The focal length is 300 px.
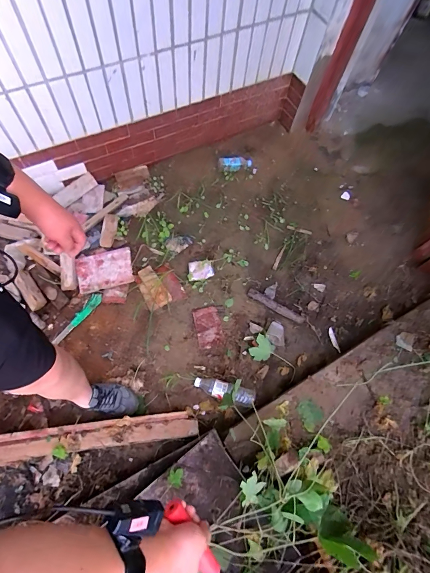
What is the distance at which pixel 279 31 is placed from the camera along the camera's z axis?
53.16 inches

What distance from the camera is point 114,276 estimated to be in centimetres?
127.0

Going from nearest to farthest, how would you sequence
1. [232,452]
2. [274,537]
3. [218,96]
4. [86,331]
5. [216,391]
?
[274,537] → [232,452] → [216,391] → [86,331] → [218,96]

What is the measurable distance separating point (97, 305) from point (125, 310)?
12.0 cm

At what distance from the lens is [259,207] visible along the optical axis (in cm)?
151.1

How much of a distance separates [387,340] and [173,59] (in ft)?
4.37

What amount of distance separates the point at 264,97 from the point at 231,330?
3.931 feet

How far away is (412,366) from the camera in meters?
1.02

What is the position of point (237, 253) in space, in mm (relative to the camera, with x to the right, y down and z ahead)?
(98, -147, 1377)

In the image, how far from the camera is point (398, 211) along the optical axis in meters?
1.44

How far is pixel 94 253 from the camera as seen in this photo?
4.280ft

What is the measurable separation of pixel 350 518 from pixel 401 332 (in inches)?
24.08

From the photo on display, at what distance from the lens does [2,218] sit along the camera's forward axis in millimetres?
1301

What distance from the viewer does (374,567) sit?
0.68 metres

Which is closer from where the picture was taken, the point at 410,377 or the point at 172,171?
the point at 410,377

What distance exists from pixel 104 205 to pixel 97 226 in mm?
144

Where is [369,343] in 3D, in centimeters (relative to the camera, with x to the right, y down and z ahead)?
(54.7, 20.4, 109.9)

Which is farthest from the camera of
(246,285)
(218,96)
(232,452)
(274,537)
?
(218,96)

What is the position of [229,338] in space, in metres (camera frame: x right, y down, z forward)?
(0.055, 0.210, 1.198)

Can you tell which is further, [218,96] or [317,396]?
[218,96]

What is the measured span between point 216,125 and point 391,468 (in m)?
1.59

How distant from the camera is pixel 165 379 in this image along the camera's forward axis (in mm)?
1106
